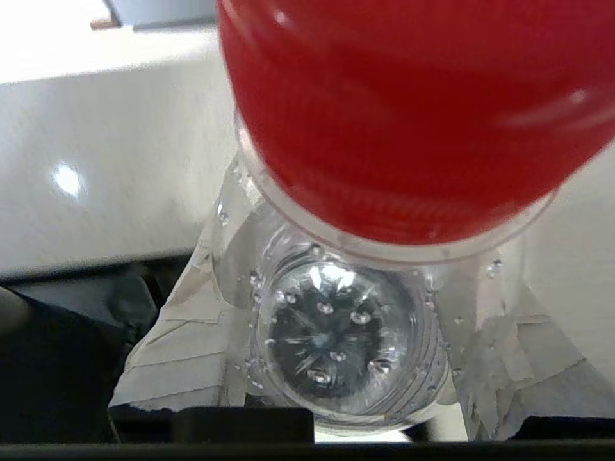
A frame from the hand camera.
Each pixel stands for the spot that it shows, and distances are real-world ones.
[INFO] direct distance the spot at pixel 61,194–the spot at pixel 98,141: 5.1 centimeters.
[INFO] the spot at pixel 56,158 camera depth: 33.0 centimeters.
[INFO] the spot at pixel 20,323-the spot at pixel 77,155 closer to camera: The spot at pixel 20,323.
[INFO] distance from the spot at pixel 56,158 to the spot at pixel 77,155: 1.7 centimeters.
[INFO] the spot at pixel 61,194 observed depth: 32.2 centimeters.
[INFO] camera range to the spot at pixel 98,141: 33.5 centimeters.
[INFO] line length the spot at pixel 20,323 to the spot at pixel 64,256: 7.9 centimeters.
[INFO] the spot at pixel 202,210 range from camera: 32.7 centimeters.
